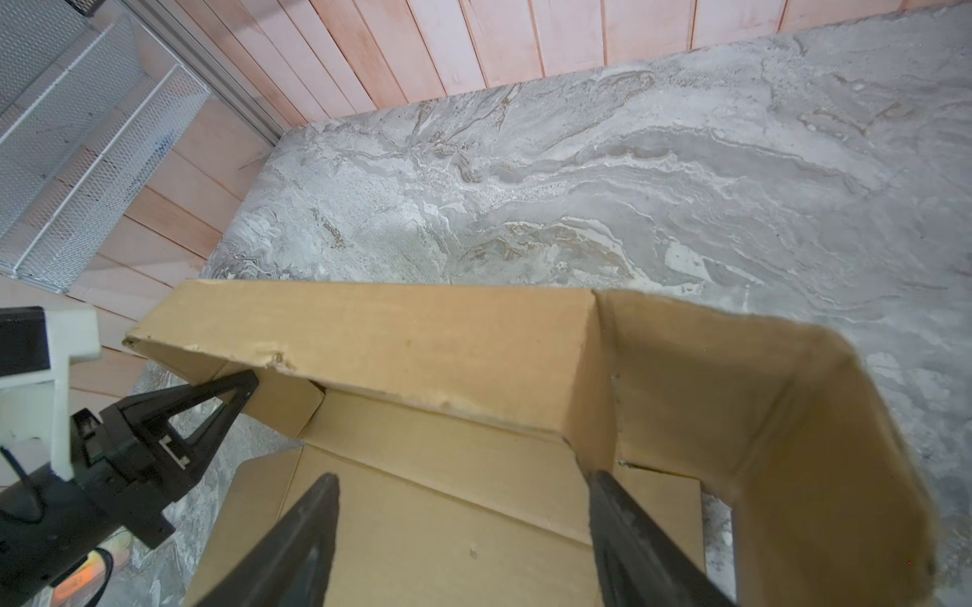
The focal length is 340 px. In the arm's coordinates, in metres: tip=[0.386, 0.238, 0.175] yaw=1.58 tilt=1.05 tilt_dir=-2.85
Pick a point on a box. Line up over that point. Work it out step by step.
Box: pixel (460, 397)
Where the gripper would land: (565, 498)
Error right in the picture: about 0.002 m
Error up in the picture: about 0.023 m
Picture right, in the arm's axes = (cos(yaw), sin(yaw)) = (cos(1.58), sin(1.58)) = (-0.009, 1.000)
Picture up, in the arm's axes = (-sin(yaw), cos(yaw)) = (-1.000, -0.009)
Move = error right * picture right + error up * picture up = 0.002 * (-0.009, 1.000) + 0.023 * (-1.000, -0.009) = (-0.023, 0.002) m
Goal = tip + move = (0.386, 0.238) + (-0.023, 0.002) = (0.363, 0.240) m
Distance to move = sqrt((-0.023)^2 + 0.002^2) = 0.023 m
Lined up before the move (within 0.02 m)? 0.023 >= 0.02, so no
